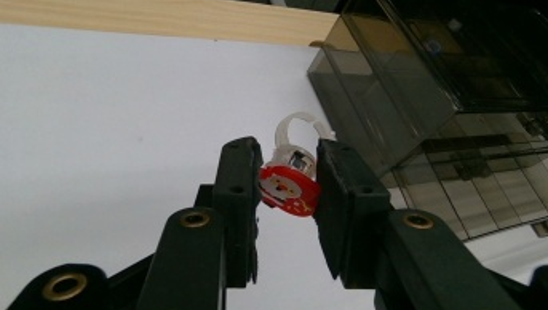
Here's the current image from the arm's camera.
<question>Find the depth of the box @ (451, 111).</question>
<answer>0.208 m</answer>
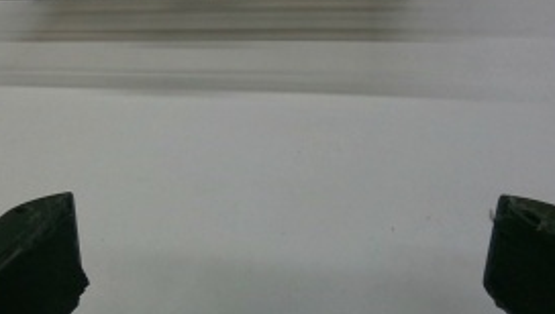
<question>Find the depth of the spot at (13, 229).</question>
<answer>0.068 m</answer>
